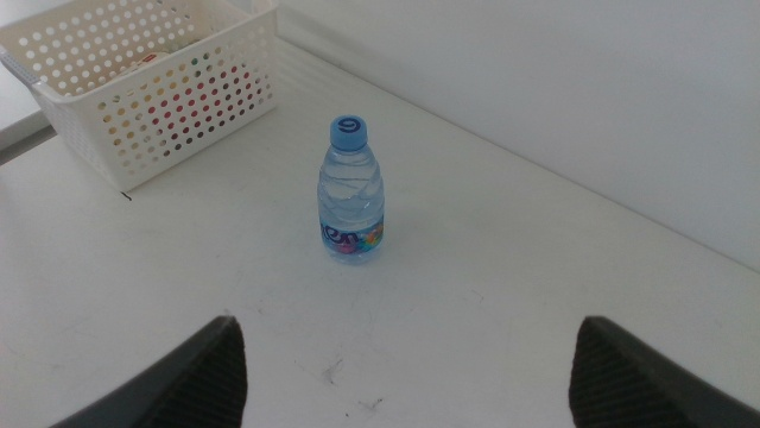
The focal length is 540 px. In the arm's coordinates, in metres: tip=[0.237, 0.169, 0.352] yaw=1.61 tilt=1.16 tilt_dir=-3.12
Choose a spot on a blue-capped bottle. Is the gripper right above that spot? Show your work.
Blue-capped bottle: pixel (349, 189)
Going straight down, the gripper lands: below the picture
Gap right in the picture ≈ -0.026 m
Gap up in the picture ≈ 0.303 m
Picture right, in the arm's axes = (cos(yaw), sin(yaw)) = (cos(1.61), sin(1.61)) = (-0.039, 0.999)
Picture up, in the arm's axes = (-sin(yaw), cos(yaw)) = (-0.999, -0.039)
Move = gap right × picture right + gap up × picture up = -0.026 × (-0.039, 0.999) + 0.303 × (-0.999, -0.039) = (-0.302, -0.038) m
New position = tip + move = (0.237, 0.169) + (-0.302, -0.038) = (-0.065, 0.131) m
Length of the move = √((-0.302)² + (-0.038)²) = 0.304 m
Lined up (within 0.02 m)? 0.304 ≥ 0.02, so no
